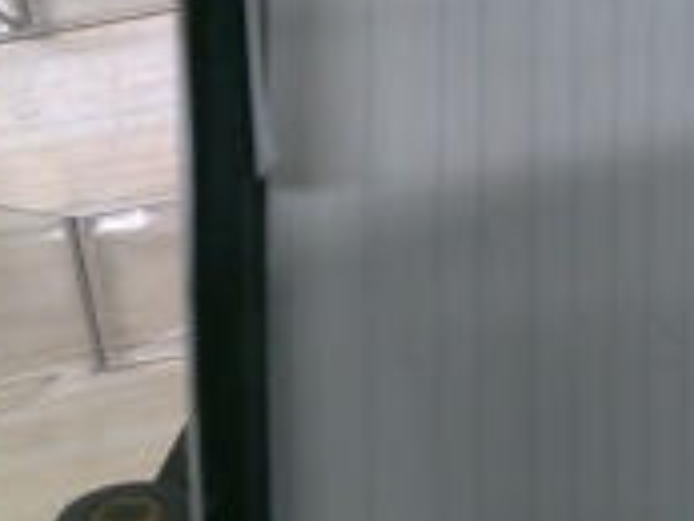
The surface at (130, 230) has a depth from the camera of 26.6cm.
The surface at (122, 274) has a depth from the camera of 26.6cm.
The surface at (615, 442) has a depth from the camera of 5.5cm.
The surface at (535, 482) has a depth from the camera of 5.6cm.
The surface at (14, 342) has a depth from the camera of 26.8cm.
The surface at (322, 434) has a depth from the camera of 5.7cm.
